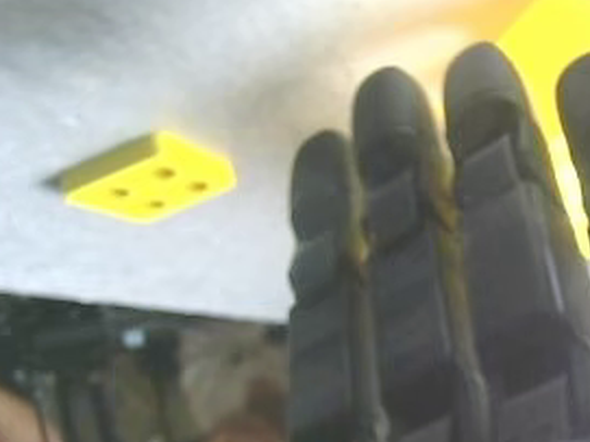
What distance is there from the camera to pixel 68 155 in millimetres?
222

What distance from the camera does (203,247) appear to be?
321 mm

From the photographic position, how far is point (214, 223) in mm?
297

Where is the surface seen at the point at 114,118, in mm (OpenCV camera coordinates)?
(-47, -26, 209)

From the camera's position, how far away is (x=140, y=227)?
11.19 inches

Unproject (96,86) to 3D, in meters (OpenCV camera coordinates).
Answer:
(-0.047, -0.031, 0.194)

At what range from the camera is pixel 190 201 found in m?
0.253

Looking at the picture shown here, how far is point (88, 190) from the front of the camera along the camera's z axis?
23.0 centimetres

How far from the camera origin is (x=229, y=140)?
23.5 cm

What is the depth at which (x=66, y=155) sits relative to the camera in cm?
22.1

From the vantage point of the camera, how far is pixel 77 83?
0.627 ft
